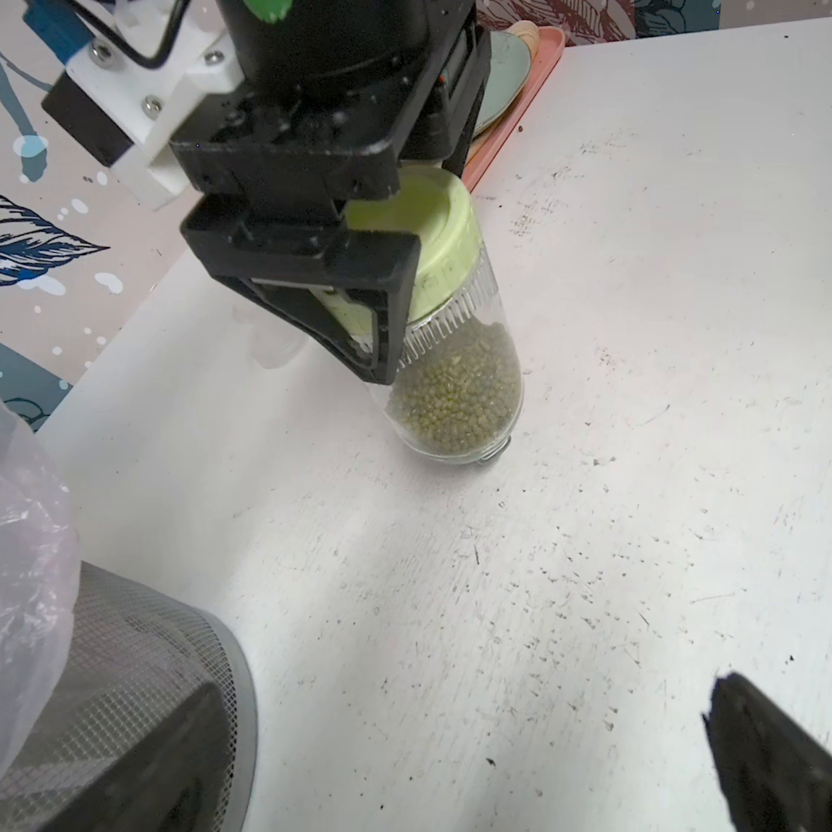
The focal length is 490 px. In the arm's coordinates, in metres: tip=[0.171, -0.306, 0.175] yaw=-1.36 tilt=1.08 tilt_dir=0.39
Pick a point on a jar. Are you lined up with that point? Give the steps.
Jar: at (451, 400)
Going straight down, the gripper lands at: (575, 742)
Error right in the image ≈ -0.033 m
Error up in the image ≈ 0.134 m
Image right, in the arm's axes = (cos(yaw), sin(yaw)) = (cos(-1.36), sin(-1.36)) = (0.209, -0.978)
Image up, in the arm's axes = (-sin(yaw), cos(yaw)) = (0.978, 0.209)
Move = error right × image right + error up × image up = -0.033 × (0.209, -0.978) + 0.134 × (0.978, 0.209) = (0.124, 0.060) m
Goal = tip + move = (0.171, -0.306) + (0.124, 0.060) = (0.295, -0.246) m
Distance to move = √(0.124² + 0.060²) = 0.138 m
Lined up (within 0.02 m)? 0.138 ≥ 0.02, so no
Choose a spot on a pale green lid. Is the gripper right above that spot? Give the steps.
Pale green lid: at (432, 206)
Going straight down, the gripper lands at: (575, 742)
Error right in the image ≈ -0.015 m
Error up in the image ≈ 0.169 m
Image right, in the arm's axes = (cos(yaw), sin(yaw)) = (cos(-1.36), sin(-1.36)) = (0.209, -0.978)
Image up, in the arm's axes = (-sin(yaw), cos(yaw)) = (0.978, 0.209)
Move = error right × image right + error up × image up = -0.015 × (0.209, -0.978) + 0.169 × (0.978, 0.209) = (0.162, 0.050) m
Goal = tip + move = (0.171, -0.306) + (0.162, 0.050) = (0.333, -0.256) m
Distance to move = √(0.162² + 0.050²) = 0.170 m
Lined up (within 0.02 m)? 0.170 ≥ 0.02, so no
